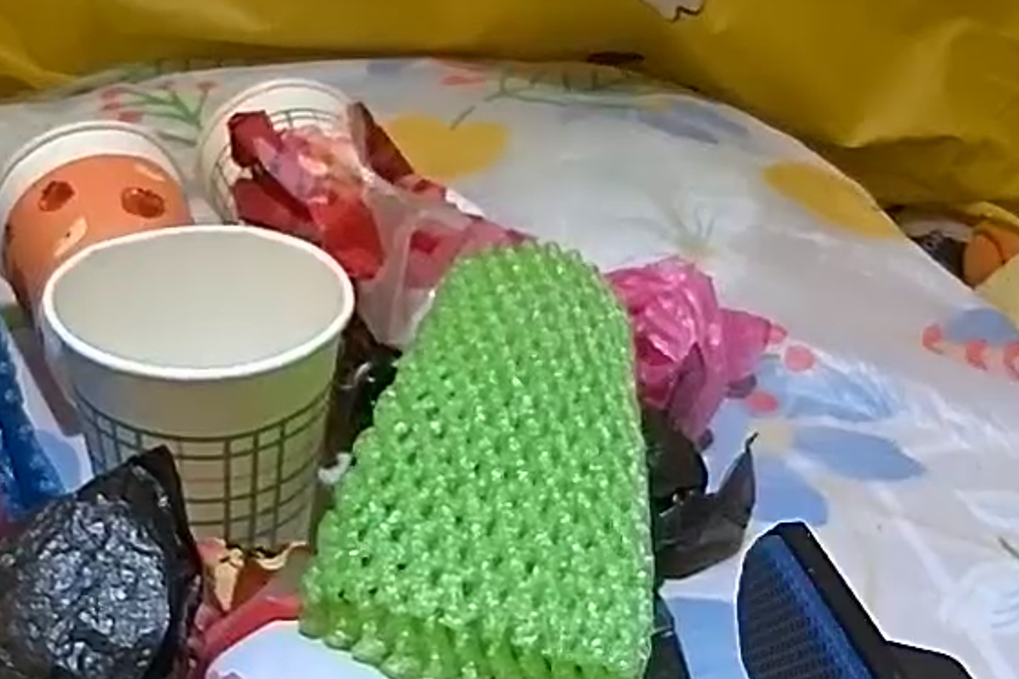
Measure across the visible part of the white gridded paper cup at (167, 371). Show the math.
Real span ≈ 6.0 cm
Opposite edges: (51, 349), (327, 403)
Span in pixels = √((327 − 51)² + (403 − 349)²) = 281 px
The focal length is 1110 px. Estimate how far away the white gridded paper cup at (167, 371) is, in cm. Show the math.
Depth = focal length × real span ÷ span in pixels = 1110 × 6.0 ÷ 281 = 23.7 cm
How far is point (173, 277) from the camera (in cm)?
25.7
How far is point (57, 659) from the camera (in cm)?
16.2
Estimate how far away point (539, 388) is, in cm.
22.7
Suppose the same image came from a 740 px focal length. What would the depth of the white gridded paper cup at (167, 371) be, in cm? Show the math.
Depth = focal length × real span ÷ span in pixels = 740 × 6.0 ÷ 281 = 15.8 cm
